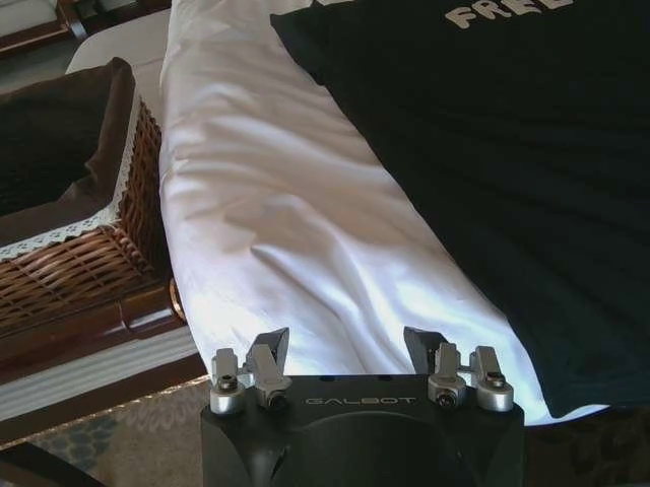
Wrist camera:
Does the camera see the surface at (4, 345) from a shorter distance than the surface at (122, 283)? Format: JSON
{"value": true}
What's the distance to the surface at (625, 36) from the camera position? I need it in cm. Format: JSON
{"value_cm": 41.1}
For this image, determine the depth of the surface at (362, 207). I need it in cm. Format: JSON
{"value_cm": 31.0}
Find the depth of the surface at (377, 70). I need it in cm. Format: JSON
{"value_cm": 45.2}
